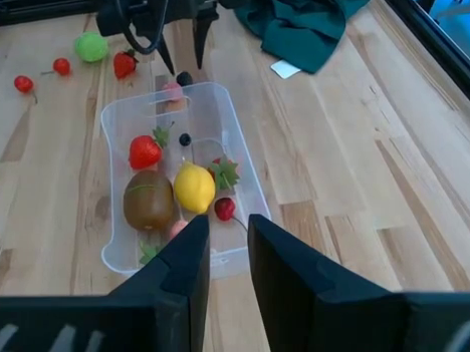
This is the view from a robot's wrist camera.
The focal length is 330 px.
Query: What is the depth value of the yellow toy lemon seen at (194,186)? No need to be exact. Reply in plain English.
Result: I'd say 33 centimeters.
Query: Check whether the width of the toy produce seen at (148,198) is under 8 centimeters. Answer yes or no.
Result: yes
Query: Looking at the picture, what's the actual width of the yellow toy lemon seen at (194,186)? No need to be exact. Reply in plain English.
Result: Just about 4 centimeters.
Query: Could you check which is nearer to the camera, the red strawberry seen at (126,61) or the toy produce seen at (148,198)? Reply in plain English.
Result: Pretty sure it's the toy produce.
